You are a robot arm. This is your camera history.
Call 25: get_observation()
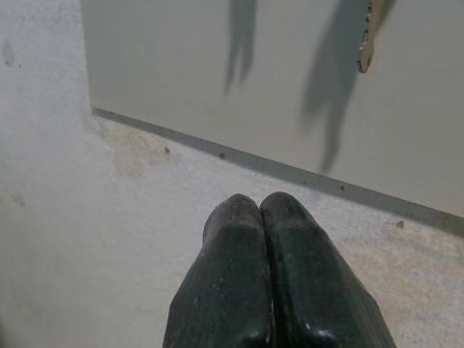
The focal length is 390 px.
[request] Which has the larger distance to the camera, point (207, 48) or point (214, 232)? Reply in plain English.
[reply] point (207, 48)
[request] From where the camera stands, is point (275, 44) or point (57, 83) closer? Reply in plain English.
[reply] Point (275, 44), I think.
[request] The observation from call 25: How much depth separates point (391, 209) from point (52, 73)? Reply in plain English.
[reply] Close to 17.2 cm.
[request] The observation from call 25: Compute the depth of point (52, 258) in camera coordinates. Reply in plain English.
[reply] I'd estimate 53.1 cm.
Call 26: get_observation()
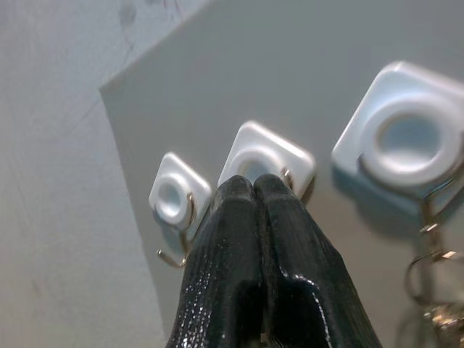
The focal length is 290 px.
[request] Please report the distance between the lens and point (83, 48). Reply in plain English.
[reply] Roughly 23.6 cm.
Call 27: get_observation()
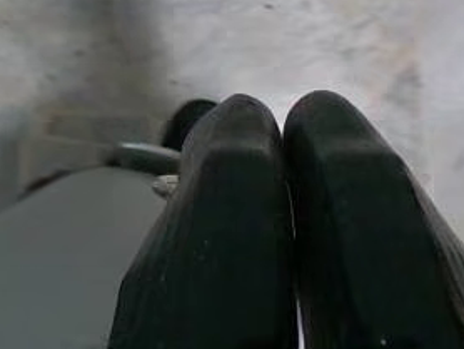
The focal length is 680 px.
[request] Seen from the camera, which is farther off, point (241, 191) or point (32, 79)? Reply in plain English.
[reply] Point (32, 79), I'd say.
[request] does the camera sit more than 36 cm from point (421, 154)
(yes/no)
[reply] yes
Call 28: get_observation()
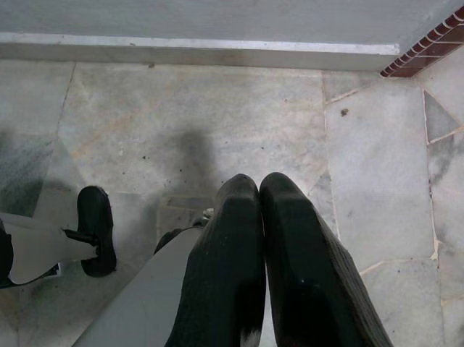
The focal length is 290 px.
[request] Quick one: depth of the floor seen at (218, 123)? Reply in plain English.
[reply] I'd say 66.4 cm.
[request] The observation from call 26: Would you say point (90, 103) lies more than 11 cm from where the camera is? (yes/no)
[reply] yes
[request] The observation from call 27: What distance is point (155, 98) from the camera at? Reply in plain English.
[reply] I'd estimate 65.5 cm.
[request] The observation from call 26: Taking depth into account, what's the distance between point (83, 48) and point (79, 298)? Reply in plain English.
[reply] The distance is about 25.4 cm.
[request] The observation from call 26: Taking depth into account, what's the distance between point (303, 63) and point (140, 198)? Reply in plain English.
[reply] Straight line: 15.1 cm.
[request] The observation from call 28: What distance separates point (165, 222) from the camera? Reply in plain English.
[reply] Point (165, 222) sits about 65.8 cm away.
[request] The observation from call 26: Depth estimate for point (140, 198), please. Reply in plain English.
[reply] Somewhere near 21.9 cm.
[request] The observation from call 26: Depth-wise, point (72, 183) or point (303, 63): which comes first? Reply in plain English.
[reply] Point (303, 63) is nearer the lens.
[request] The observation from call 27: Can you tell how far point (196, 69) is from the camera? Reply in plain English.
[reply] 65.5 cm.
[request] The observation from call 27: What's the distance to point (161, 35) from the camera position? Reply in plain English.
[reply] I'd say 64.8 cm.
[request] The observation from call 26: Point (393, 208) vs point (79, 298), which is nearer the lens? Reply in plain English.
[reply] Point (393, 208) is closer.
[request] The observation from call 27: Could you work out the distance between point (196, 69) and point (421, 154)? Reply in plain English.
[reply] Around 23.5 cm, point to point.
